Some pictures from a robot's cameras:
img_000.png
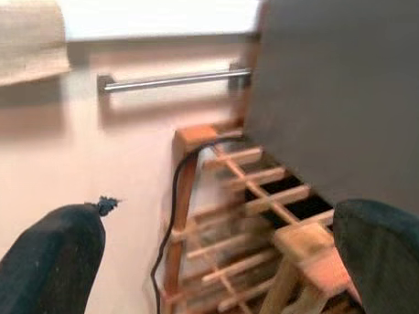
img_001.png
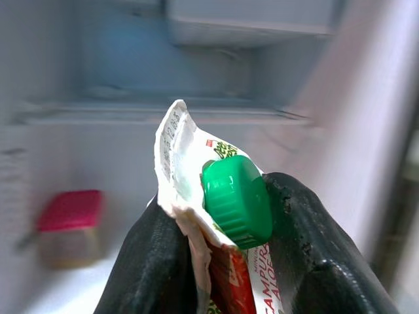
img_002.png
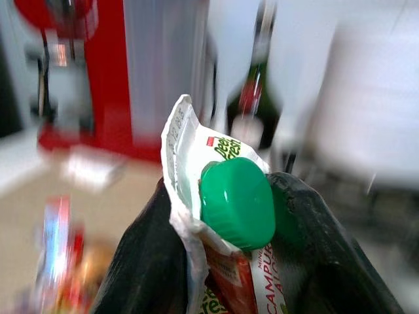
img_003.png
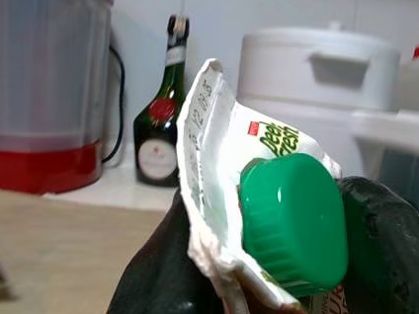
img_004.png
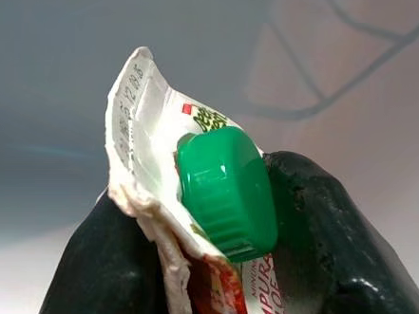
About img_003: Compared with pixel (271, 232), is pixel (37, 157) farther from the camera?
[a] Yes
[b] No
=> [a] Yes
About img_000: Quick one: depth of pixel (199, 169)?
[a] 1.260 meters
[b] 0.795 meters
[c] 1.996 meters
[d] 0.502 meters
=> [d] 0.502 meters
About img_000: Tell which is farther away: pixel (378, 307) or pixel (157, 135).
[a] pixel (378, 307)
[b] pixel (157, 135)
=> [b] pixel (157, 135)
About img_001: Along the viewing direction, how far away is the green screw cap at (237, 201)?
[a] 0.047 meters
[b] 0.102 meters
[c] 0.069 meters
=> [c] 0.069 meters
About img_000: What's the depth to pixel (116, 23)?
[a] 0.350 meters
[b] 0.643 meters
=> [a] 0.350 meters
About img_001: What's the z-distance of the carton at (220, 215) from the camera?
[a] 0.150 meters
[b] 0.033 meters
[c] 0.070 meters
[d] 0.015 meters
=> [c] 0.070 meters
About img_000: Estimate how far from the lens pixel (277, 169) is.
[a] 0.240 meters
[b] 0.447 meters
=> [b] 0.447 meters
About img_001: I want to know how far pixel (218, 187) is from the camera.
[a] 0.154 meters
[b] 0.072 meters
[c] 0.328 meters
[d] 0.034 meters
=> [b] 0.072 meters
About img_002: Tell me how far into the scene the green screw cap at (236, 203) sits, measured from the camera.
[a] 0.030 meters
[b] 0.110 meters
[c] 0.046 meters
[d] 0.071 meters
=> [d] 0.071 meters
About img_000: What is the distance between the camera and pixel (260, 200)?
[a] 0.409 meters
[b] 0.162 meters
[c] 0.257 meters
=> [a] 0.409 meters
